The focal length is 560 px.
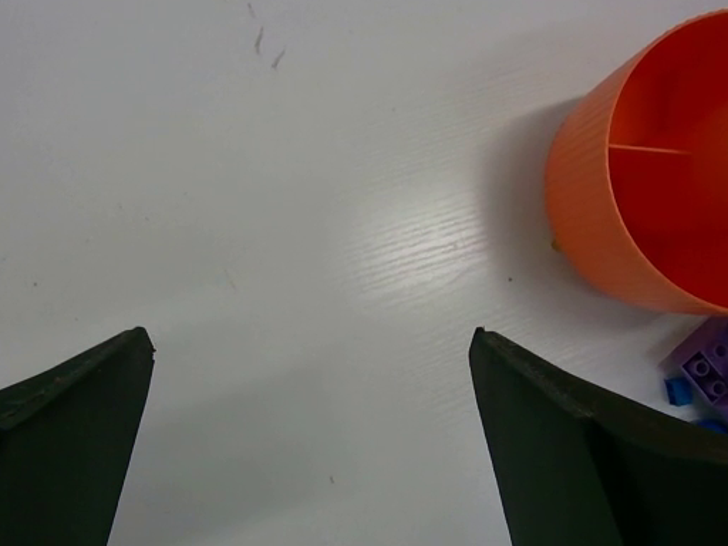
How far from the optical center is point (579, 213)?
30.7cm

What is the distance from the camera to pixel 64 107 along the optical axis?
1.081 feet

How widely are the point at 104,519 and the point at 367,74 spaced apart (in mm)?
299

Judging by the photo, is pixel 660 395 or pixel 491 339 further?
pixel 660 395

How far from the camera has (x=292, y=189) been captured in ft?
1.119

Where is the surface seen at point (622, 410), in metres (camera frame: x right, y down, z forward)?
(0.041, 0.022, 0.092)

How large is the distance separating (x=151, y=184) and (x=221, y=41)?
99mm

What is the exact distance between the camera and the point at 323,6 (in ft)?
1.147

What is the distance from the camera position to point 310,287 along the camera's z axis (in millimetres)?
339

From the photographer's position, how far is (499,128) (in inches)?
14.06

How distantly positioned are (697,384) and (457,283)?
156 mm

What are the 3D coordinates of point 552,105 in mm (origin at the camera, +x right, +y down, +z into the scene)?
(120, -107, 362)

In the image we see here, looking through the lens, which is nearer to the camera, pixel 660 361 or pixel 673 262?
pixel 673 262

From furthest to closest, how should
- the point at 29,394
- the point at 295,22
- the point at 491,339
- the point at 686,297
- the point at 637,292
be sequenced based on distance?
the point at 295,22 > the point at 637,292 > the point at 686,297 > the point at 491,339 > the point at 29,394

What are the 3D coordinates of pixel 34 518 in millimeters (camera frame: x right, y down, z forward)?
(-55, 41, 89)

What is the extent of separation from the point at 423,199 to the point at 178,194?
15.0 centimetres

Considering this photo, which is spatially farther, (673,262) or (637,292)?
(673,262)

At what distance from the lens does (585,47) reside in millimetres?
366

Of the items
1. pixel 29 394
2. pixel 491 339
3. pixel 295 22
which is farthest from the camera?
pixel 295 22

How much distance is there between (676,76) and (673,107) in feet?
0.068

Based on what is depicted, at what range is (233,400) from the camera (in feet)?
1.082

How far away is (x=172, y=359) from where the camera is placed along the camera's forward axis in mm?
328

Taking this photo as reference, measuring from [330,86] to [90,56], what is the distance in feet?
0.490
